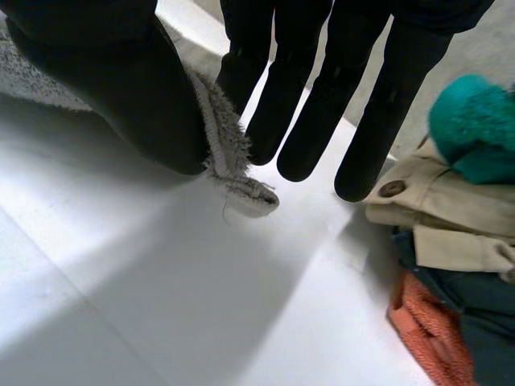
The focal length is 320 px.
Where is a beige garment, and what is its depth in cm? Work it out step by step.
Location: (462, 220)
Endpoints: (423, 265), (469, 182)
Span in pixels = sqrt((469 - 423)^2 + (265 - 182)^2) = 95 px
True span ≈ 5.9 cm
Distance from the camera = focal length * true span / span in pixels = 320 * 5.9 / 95 = 19.9 cm
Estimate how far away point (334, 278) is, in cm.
21.9
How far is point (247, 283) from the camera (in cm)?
17.8
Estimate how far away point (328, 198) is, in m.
0.289
